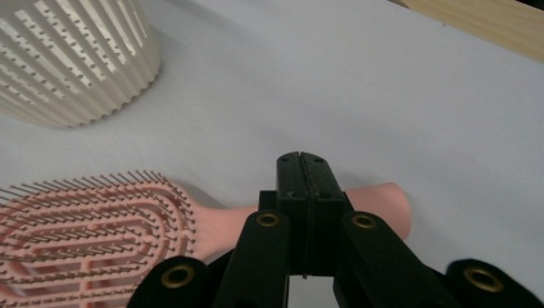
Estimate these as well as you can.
Q1. Identify the one closer to the camera: the brush seen at (82, 218) or the spot at pixel (295, 243).
1: the spot at pixel (295, 243) 2: the brush seen at (82, 218)
A1. 1

Q2. Could you estimate how far the spot at pixel (306, 45) is from the camera?
1: 216 millimeters 2: 367 millimeters
A2. 1

Q3. What's the difference between how far the spot at pixel (141, 81) is and how far the spot at pixel (99, 212) is from the camera in mm?
A3. 30 millimeters

